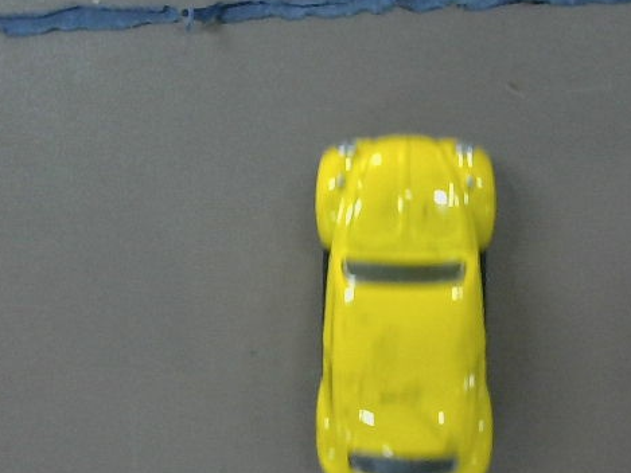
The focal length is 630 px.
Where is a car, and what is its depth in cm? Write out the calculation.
Position in the image: (405, 202)
Endpoints: (323, 324), (483, 324)
Size in the image = 483 - 323 = 160 px
Physical size: about 4.0 cm
Depth = focal length * physical size / size in the image = 630 * 4.0 / 160 = 15.8 cm
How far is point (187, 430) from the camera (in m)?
0.188
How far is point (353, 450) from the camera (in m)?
0.149
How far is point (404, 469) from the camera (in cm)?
14.7
